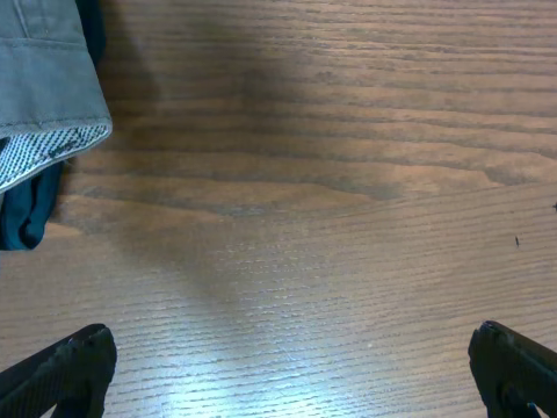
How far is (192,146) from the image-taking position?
213 mm

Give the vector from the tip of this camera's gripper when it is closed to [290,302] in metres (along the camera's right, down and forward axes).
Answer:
(0.004, 0.019, 0.117)

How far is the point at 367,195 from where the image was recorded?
224 millimetres

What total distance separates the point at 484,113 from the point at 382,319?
0.488 ft

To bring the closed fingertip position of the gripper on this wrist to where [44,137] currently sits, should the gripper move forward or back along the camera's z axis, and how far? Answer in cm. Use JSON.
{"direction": "forward", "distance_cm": 3.5}

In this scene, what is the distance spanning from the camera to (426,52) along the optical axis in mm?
238

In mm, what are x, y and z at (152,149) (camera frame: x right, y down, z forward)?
(-69, -33, 210)

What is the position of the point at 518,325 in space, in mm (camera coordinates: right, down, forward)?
(150, 73, 228)

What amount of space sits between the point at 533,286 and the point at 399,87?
0.152 metres

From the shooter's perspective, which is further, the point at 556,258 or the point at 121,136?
the point at 556,258

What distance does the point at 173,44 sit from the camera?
217 mm

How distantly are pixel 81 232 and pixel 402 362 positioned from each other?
0.632ft

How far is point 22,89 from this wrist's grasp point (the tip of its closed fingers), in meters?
0.117

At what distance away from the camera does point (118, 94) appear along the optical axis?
0.211 metres

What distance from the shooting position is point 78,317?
198mm

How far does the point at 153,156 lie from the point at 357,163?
11.7 cm

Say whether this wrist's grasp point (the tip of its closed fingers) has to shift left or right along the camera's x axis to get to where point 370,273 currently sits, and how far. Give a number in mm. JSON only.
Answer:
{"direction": "right", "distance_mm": 51}

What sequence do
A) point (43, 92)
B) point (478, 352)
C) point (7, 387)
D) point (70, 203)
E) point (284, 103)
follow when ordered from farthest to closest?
1. point (284, 103)
2. point (70, 203)
3. point (43, 92)
4. point (478, 352)
5. point (7, 387)

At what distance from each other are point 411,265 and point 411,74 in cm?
12.0

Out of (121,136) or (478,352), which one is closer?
(478,352)

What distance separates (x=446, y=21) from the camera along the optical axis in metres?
0.242

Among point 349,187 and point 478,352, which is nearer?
point 478,352

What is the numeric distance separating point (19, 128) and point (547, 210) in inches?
11.22

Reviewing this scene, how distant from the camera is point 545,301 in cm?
23.2

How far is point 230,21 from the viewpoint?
0.732ft

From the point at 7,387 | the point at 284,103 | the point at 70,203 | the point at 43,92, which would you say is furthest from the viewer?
the point at 284,103

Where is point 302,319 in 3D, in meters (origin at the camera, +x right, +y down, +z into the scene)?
(0.014, 0.062, 0.212)
